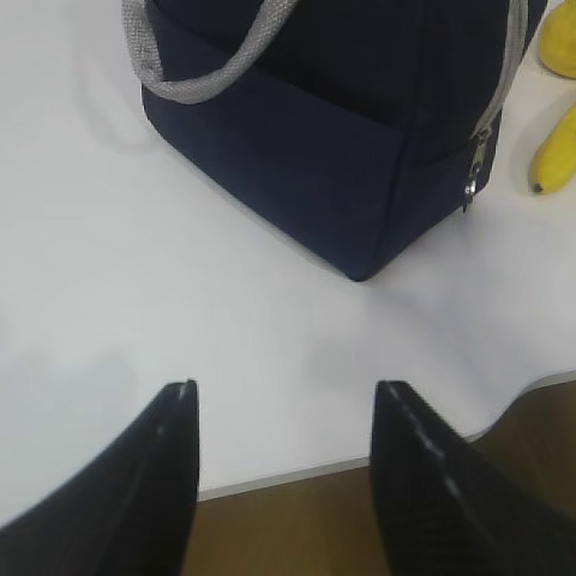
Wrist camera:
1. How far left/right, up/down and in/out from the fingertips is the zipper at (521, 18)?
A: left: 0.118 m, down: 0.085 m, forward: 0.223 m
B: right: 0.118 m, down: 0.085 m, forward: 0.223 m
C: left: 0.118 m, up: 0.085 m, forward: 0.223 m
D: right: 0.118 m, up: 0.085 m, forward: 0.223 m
D
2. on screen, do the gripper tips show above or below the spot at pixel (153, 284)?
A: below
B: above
A
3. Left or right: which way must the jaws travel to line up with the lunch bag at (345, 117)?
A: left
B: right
B
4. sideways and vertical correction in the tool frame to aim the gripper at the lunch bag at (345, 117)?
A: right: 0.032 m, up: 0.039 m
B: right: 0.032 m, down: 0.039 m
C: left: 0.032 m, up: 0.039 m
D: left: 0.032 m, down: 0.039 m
A
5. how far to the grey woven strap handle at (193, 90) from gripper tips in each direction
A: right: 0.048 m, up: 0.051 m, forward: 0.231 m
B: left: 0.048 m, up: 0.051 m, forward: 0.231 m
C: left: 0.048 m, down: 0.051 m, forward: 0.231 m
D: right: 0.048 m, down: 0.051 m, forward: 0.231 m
B
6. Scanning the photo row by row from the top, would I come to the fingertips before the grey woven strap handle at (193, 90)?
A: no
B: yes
A
